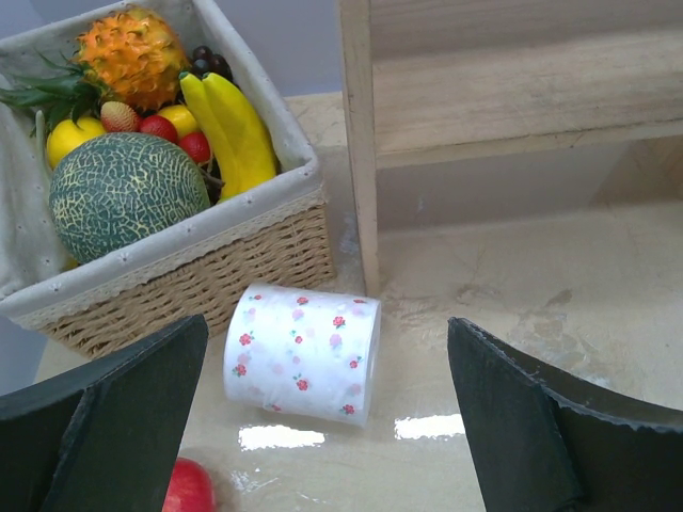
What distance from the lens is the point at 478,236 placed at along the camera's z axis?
1.586 feet

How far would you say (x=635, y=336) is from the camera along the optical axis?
409mm

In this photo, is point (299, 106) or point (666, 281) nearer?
point (666, 281)

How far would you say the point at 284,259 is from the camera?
1.312 feet

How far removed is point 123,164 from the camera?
293mm

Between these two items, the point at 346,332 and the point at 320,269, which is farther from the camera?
the point at 320,269

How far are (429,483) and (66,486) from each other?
346 mm

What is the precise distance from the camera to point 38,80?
0.45 meters

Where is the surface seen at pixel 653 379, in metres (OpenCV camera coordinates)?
(0.288, 0.113, 0.387)

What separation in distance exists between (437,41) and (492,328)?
27.4 centimetres

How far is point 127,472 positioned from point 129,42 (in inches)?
17.57

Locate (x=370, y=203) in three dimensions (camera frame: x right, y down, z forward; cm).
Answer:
(1.7, -4.2, 31.2)

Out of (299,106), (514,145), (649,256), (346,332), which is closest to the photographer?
(514,145)

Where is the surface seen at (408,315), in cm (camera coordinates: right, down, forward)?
(6.3, 5.9, 44.0)

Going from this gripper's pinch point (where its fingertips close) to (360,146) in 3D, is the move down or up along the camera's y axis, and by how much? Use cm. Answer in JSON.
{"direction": "up", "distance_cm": 9.5}

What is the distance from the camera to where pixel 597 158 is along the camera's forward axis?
0.53 meters

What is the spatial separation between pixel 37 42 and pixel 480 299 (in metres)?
0.55

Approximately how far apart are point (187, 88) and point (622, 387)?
496 millimetres

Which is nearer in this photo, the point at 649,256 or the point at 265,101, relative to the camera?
the point at 265,101

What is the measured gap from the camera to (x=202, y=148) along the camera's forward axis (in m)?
0.45

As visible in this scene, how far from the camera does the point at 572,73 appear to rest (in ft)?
0.97

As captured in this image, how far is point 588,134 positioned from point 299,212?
0.726 ft

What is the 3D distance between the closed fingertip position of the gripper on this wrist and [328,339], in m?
0.18

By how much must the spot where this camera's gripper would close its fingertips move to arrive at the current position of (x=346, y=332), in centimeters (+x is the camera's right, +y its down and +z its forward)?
(0.7, 3.2, 17.5)

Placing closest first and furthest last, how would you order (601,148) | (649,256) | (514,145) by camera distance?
(514,145), (649,256), (601,148)

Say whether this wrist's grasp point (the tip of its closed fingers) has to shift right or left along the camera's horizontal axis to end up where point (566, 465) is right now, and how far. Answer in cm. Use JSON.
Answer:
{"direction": "right", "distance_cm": 4.6}

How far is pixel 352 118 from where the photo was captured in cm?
24.3
